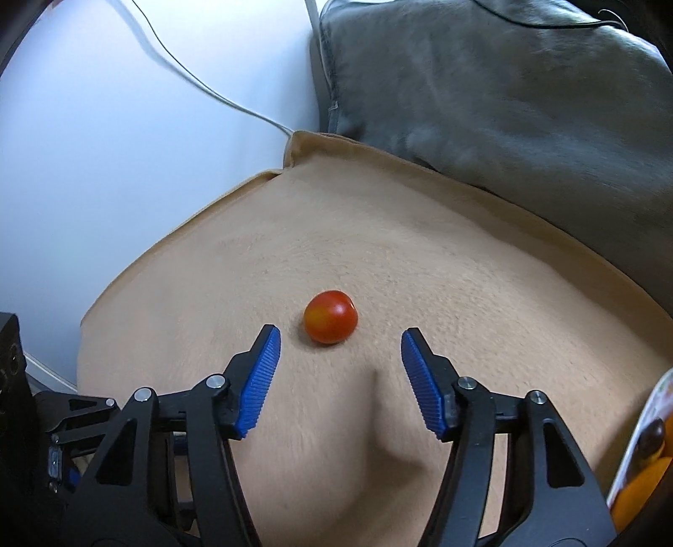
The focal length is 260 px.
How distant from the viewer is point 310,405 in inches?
5.13

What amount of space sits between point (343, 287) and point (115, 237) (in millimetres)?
271

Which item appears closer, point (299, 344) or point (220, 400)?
point (220, 400)

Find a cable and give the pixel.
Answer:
(165, 49)

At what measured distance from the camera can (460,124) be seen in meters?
0.172

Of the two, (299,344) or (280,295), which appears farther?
(280,295)

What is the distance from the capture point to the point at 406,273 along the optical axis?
0.583ft

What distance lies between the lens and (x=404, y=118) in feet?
0.746

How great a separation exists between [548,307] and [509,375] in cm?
5.8

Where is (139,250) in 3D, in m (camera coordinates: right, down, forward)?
(-0.244, -0.019, 0.248)

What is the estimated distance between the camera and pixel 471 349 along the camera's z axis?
131 mm

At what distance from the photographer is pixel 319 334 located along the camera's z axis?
5.70 inches

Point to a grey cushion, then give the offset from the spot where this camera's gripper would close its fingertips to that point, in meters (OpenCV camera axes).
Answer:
[505, 84], offset (0.115, -0.163, -0.011)

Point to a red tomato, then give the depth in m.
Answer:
(331, 317), 0.143 m

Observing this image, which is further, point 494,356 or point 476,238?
point 476,238

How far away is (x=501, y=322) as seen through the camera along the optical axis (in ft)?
0.446

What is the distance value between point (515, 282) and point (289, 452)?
17.9cm

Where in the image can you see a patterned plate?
(644, 421)

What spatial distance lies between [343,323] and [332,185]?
173 mm

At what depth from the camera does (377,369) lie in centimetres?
13.8

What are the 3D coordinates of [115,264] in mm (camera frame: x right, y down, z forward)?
(-274, -3, 230)
